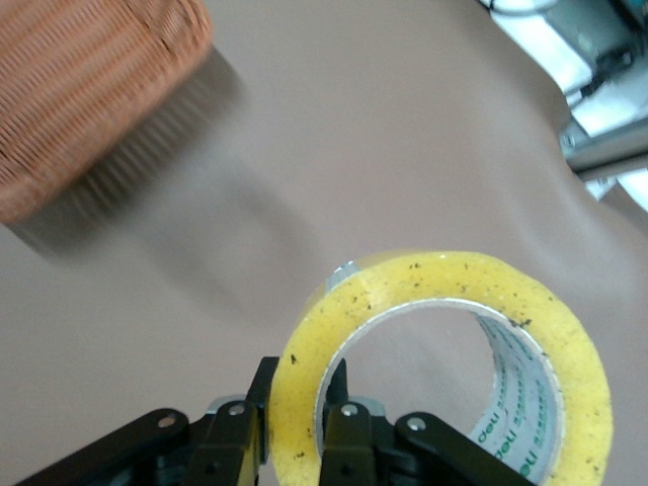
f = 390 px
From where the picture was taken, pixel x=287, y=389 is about 4.8 inches away.
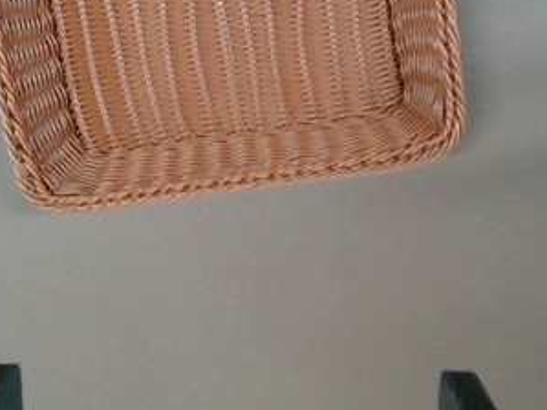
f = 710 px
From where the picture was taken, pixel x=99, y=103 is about 22.9 inches away.
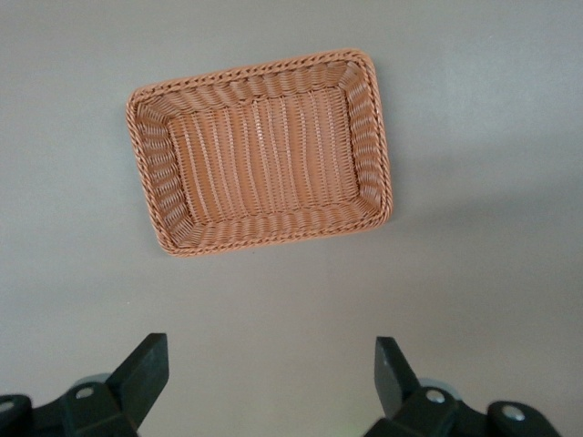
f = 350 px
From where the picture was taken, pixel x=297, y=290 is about 23.2 inches away.
